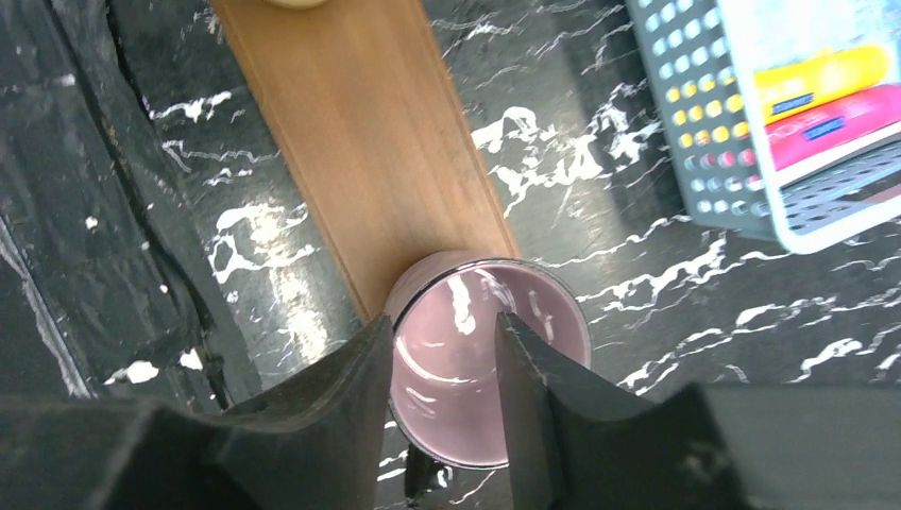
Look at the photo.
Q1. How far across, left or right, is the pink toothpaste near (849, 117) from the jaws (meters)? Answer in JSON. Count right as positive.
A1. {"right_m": 0.265}

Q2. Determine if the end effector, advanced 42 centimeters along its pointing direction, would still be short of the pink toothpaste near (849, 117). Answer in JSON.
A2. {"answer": false}

